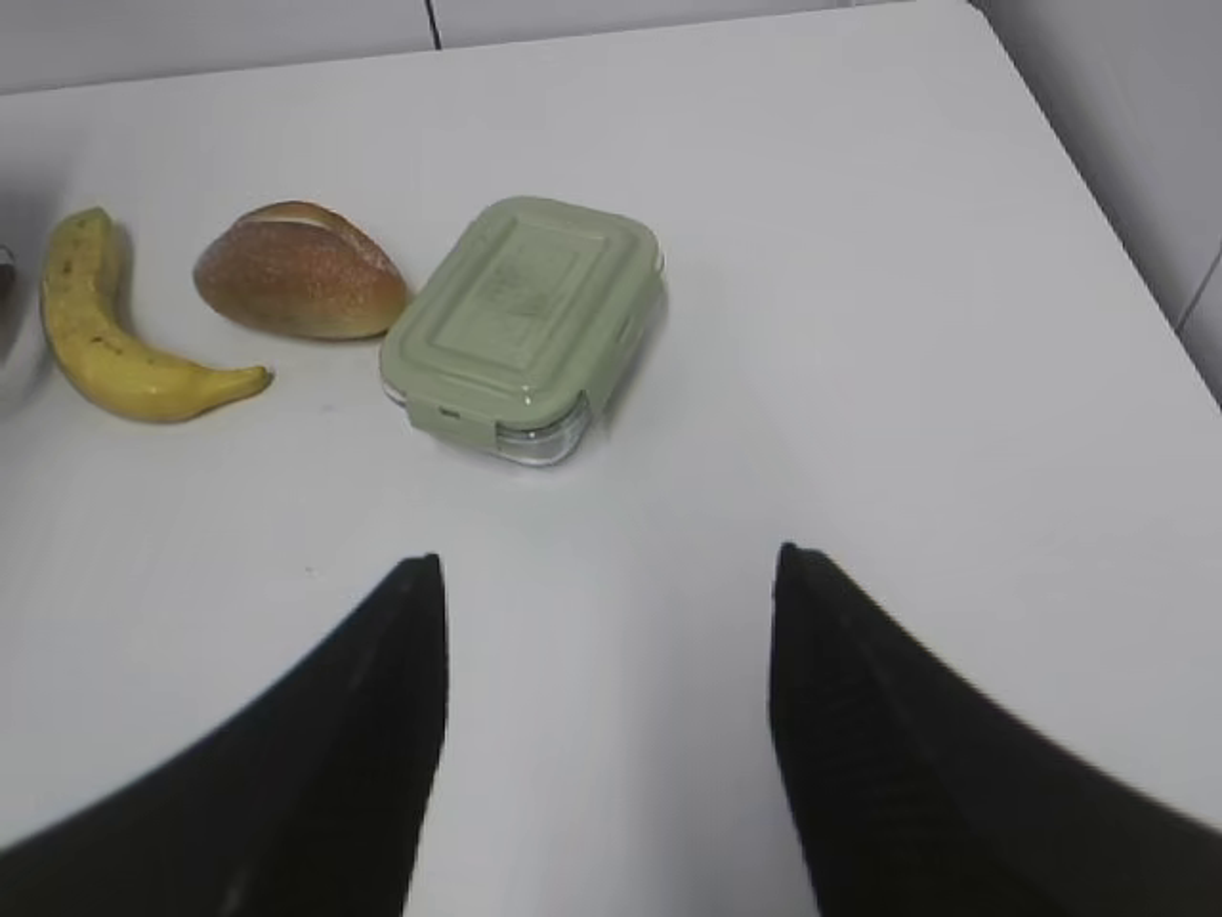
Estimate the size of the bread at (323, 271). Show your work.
Actual size ≈ 10.4 cm
Endpoints: (201, 256), (404, 282)
Size in the image = √((404 - 201)² + (282 - 256)²) = 205 px
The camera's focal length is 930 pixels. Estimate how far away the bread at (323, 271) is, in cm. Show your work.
Depth = focal length · actual size / size in the image = 930 · 10.4 / 205 = 47.2 cm
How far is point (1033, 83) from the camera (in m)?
0.655
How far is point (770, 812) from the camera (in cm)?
35.5
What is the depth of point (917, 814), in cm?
7.2
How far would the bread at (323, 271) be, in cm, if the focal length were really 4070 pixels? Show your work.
Depth = focal length · actual size / size in the image = 4070 · 10.4 / 205 = 206.5 cm
